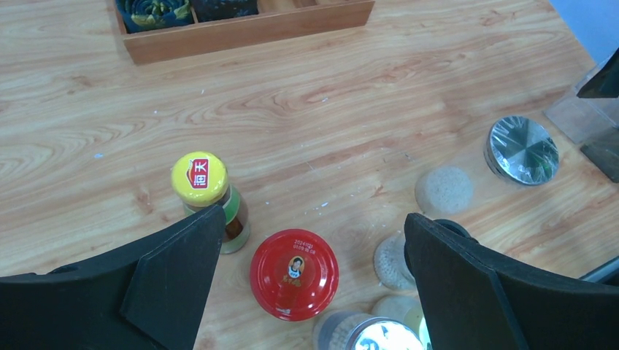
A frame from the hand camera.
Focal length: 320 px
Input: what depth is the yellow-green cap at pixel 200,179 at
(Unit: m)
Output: About 0.186 m from the camera.
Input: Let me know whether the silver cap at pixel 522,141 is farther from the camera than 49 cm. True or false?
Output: false
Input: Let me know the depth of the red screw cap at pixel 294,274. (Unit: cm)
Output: Roughly 22.8 cm.
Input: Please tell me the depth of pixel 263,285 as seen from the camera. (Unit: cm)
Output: It's 22.2 cm away.
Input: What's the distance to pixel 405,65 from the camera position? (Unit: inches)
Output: About 19.3 in from the camera.
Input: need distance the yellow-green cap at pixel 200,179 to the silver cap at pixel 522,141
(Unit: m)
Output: Looks like 0.274 m.
